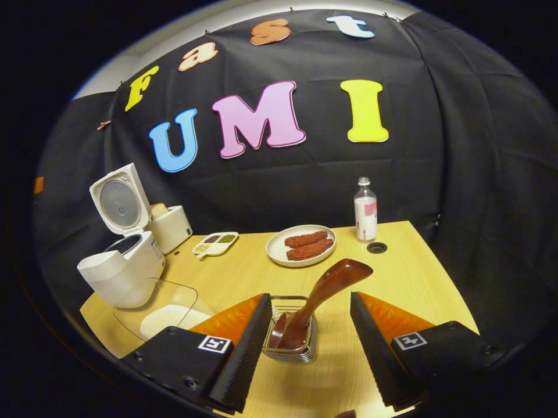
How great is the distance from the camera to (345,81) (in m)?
0.504

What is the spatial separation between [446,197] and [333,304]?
2.248 feet

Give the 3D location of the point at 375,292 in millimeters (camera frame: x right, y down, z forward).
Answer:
(176, 181, 282)

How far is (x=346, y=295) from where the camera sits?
0.300m

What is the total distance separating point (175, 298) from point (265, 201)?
1.741 feet

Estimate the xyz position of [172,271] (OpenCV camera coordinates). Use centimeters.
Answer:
(-38.0, 23.6, 53.4)

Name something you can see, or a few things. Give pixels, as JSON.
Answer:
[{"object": "wire chopstick holder", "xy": [292, 334]}, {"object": "wooden spoon", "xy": [319, 296]}]

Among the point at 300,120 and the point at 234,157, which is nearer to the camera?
the point at 300,120

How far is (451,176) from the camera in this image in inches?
19.03

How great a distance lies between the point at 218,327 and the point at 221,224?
0.803 m

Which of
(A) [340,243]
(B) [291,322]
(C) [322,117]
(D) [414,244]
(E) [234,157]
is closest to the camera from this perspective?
(B) [291,322]

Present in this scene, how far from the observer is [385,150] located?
22.54 inches

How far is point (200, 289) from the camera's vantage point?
42.2 centimetres

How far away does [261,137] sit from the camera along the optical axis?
662 millimetres

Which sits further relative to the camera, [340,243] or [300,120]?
[300,120]

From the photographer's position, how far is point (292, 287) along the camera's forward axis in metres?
0.374

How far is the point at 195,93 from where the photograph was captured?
0.639 m

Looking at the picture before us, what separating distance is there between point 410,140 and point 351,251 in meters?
0.530
